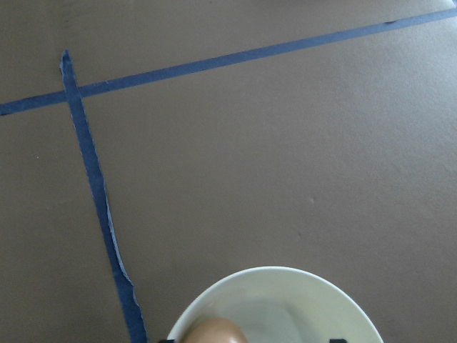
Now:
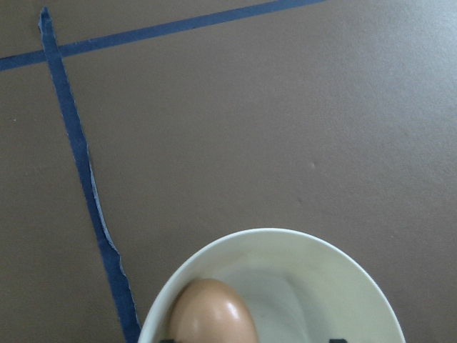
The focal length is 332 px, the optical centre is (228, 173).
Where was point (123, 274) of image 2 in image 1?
[137, 304]
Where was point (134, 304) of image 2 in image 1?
[146, 332]
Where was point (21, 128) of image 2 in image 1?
[44, 165]
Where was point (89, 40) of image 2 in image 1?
[106, 81]
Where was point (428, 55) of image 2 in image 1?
[419, 95]
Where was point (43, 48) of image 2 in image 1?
[64, 89]
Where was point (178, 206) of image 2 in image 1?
[187, 239]
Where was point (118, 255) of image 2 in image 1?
[132, 286]
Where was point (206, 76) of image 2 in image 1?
[214, 116]
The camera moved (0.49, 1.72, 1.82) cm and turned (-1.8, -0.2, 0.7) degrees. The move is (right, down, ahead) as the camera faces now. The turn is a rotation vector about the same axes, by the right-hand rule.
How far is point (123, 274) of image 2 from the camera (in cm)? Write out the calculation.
Match in image 1: (137, 304)
Lens distortion: small
Without the rotation = (137, 304) rotated by (1.8, 0.2, -0.7) degrees = (141, 293)
Parallax in y = 293 - 274 = 19 px
Pixels from centre = 293 - 173 = 120 px
Depth = (focal length * move down - pixels from centre * move ahead) / parallax = (332 * 1.72 - 120 * 1.82) / 19 = (571.04 - 218.4) / 19 = 352.64 / 19 = 18.6 cm
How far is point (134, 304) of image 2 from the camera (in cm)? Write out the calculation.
Match in image 1: (146, 332)
Lens distortion: small
Without the rotation = (146, 332) rotated by (1.8, 0.2, -0.7) degrees = (150, 320)
Parallax in x = 150 - 134 = 16 px
Pixels from centre = 150 - 228 = -78 px
Depth = (focal length * move right - pixels from centre * move ahead) / parallax = (332 * 0.49 - (-78) * 1.82) / 16 = (162.68 - (-141.96)) / 16 = 304.64 / 16 = 19.0 cm
